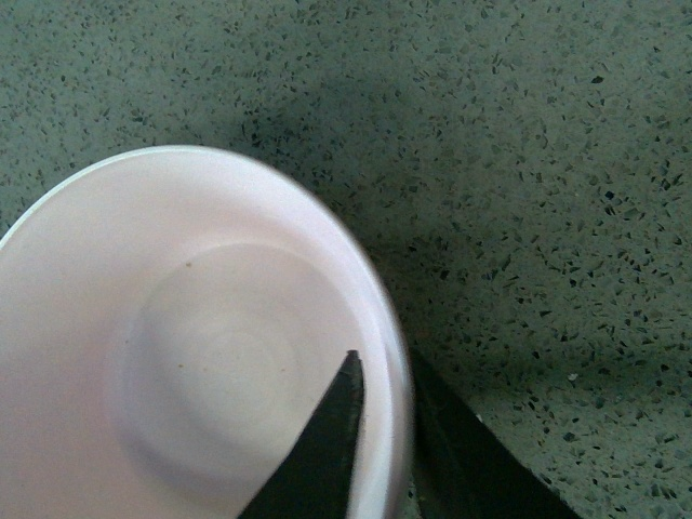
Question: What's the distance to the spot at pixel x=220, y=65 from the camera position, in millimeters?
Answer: Estimated at 151 mm.

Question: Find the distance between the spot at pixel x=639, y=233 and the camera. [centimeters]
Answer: I'd estimate 11.5 cm.

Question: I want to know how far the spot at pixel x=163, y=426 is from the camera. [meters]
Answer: Its depth is about 0.138 m.

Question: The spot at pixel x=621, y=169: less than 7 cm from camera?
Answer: no

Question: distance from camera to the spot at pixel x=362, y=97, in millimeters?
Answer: Looks like 138 mm.

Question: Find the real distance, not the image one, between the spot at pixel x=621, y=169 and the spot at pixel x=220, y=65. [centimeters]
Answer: ~13.2 cm

